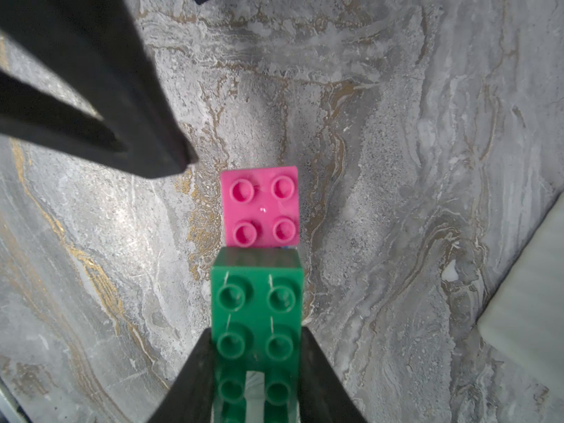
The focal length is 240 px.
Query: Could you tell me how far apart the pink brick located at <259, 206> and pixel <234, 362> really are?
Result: Best guess: 5.1 centimetres.
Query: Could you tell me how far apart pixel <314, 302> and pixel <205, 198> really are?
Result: Best guess: 13.5 centimetres.
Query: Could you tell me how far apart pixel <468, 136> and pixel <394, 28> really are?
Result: Best guess: 11.6 centimetres.
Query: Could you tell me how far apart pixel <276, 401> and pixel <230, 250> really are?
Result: Best guess: 4.9 centimetres.
